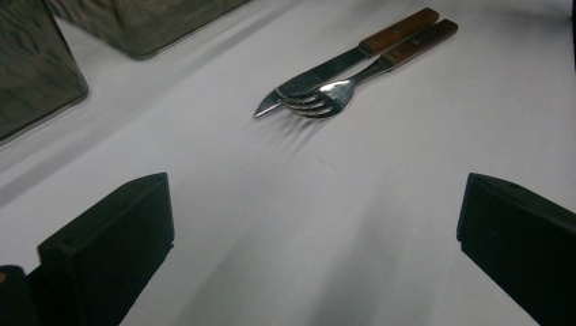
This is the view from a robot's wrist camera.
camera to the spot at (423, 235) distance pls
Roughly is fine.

14 cm

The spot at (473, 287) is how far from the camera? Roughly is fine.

13 cm

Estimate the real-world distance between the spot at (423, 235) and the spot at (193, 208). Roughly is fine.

11 cm

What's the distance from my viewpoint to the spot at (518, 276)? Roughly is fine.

6 cm

